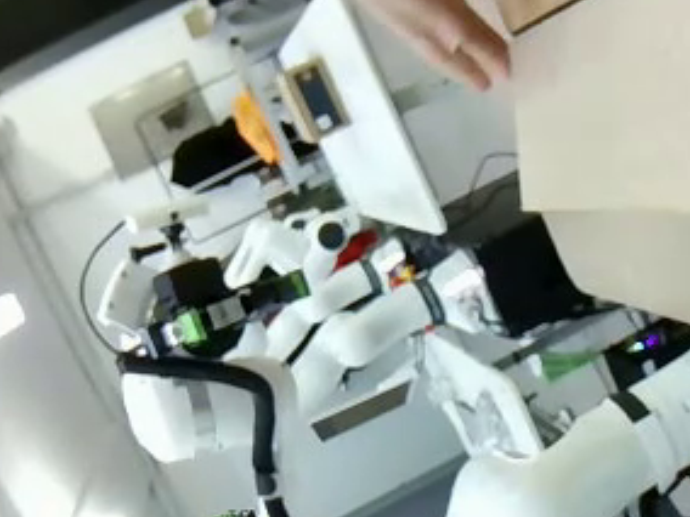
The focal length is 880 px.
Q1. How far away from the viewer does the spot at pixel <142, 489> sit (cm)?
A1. Approximately 454.6 cm.

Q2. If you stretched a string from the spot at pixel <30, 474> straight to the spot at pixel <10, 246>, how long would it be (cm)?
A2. Approximately 152.4 cm.

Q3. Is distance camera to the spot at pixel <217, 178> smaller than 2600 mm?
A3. No.

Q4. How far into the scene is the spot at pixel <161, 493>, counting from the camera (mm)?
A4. Approximately 4850 mm.

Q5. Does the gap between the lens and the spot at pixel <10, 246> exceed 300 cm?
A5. Yes.

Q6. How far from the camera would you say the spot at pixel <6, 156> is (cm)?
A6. Approximately 490.1 cm.

